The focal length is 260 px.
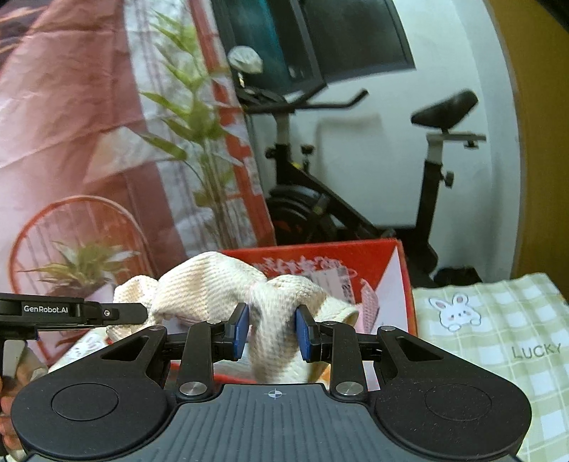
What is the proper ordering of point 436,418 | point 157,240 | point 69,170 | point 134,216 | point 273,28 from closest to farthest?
point 436,418
point 69,170
point 134,216
point 157,240
point 273,28

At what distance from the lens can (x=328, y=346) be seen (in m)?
0.092

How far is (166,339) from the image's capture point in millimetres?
88

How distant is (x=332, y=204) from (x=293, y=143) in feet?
1.579

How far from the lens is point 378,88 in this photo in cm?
91.4

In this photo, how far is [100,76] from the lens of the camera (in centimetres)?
50.3

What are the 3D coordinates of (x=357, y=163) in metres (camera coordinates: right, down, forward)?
(0.391, -0.386, 1.130)

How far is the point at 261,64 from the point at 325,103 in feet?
1.727

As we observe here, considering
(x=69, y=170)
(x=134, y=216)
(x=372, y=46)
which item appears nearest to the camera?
(x=69, y=170)

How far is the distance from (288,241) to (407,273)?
3.089 feet

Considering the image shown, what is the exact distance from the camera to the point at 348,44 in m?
0.985

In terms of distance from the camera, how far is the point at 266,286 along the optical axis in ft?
0.464

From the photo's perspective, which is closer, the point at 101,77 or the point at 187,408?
the point at 187,408

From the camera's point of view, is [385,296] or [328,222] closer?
[385,296]

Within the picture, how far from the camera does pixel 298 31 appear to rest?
3.637ft

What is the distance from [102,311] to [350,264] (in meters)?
0.293

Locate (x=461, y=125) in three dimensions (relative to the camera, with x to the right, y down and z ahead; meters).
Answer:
(0.756, -0.485, 0.771)

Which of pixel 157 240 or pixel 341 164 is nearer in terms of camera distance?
pixel 157 240

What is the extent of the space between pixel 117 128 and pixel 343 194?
101.2cm

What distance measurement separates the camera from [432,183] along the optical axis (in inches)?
28.30

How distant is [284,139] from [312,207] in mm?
295

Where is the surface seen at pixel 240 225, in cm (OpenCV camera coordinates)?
(-11.3, -8.0, 96.2)

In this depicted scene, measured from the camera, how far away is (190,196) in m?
0.799
